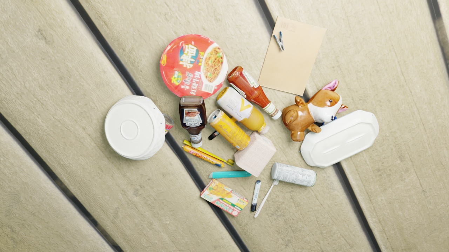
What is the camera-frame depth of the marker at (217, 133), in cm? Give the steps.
Edges: (208, 139), (234, 118)
Actual size across the view ≈ 10.9 cm
Size in pixels = √((234 - 208)² + (139 - 118)²) = 33 px
Focal length ≈ 320 px
Distance = focal length × actual size / size in pixels = 320 × 10.9 / 33 = 105.7 cm
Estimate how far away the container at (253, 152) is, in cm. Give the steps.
Edges: (266, 137), (243, 169)
Actual size across the view ≈ 13.0 cm
Size in pixels = √((266 - 243)² + (169 - 137)²) = 39 px
Distance = focal length × actual size / size in pixels = 320 × 13.0 / 39 = 106.7 cm
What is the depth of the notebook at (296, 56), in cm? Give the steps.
Edges: (302, 22), (281, 91)
Actual size across the view ≈ 21.6 cm
Size in pixels = √((302 - 281)² + (91 - 22)²) = 72 px
Distance = focal length × actual size / size in pixels = 320 × 21.6 / 72 = 96.0 cm
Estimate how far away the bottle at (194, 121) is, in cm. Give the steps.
Edges: (191, 95), (196, 147)
Actual size across the view ≈ 16.1 cm
Size in pixels = √((196 - 191)² + (147 - 95)²) = 52 px
Distance = focal length × actual size / size in pixels = 320 × 16.1 / 52 = 99.1 cm
